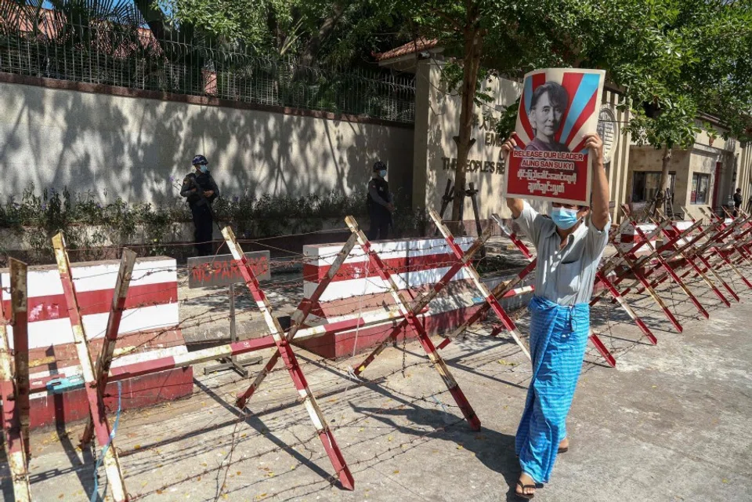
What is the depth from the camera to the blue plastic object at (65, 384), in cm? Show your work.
Edge pixels: (45, 388), (83, 380)
Actual size parallel to the image plane: about 25.1 cm
Size in the image = sqrt((83 - 45)^2 + (388 - 380)^2) = 39 px
Focal length: about 560 px
Depth = focal length * actual size / size in the image = 560 * 25.1 / 39 = 360.4 cm
